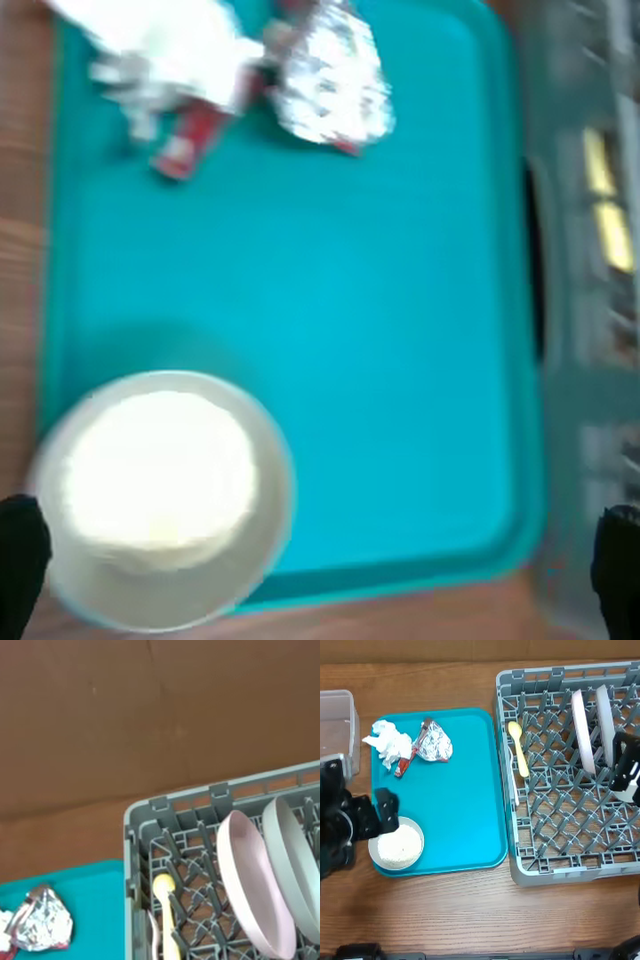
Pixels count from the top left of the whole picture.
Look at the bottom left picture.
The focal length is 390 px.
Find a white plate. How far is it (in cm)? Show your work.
Location: (252, 891)
Edges: (226, 818), (280, 959)
Apparent size = √((280 - 226)² + (959 - 818)²) = 151 px
Physical size ≈ 15.9 cm
Distance = focal length · physical size / apparent size = 390 · 15.9 / 151 = 41.1 cm
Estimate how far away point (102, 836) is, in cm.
72.7
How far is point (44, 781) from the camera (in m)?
0.725
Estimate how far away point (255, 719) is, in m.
0.623
